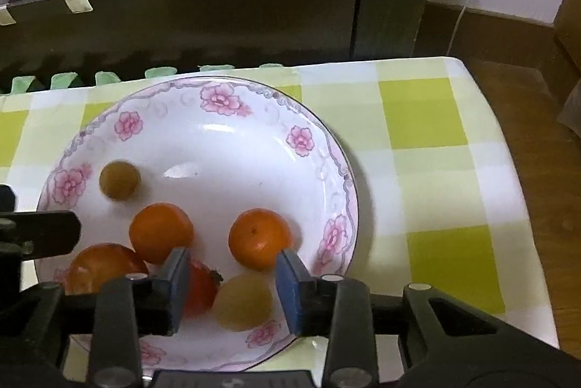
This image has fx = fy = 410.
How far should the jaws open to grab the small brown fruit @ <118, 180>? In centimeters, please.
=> 2.7 centimeters or so.
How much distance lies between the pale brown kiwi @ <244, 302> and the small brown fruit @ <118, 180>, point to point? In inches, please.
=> 4.4 inches or so.
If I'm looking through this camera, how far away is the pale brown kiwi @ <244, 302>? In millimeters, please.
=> Looks like 181 millimeters.
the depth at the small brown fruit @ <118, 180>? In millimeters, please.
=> Its depth is about 245 millimeters.
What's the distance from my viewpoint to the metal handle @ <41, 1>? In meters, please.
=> 0.249 meters or so.
